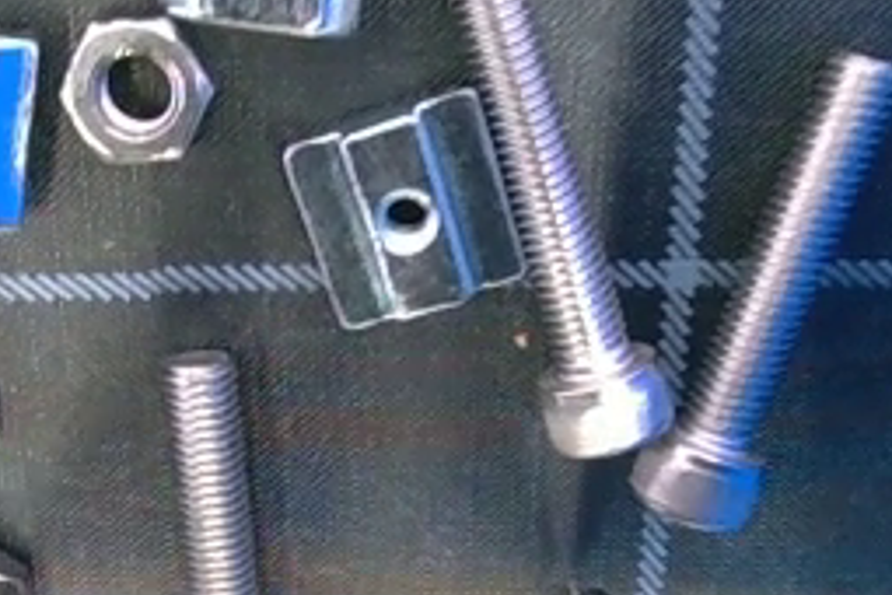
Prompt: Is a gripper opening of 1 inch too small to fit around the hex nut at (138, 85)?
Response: Nope.

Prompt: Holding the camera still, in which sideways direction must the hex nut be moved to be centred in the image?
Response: Right.

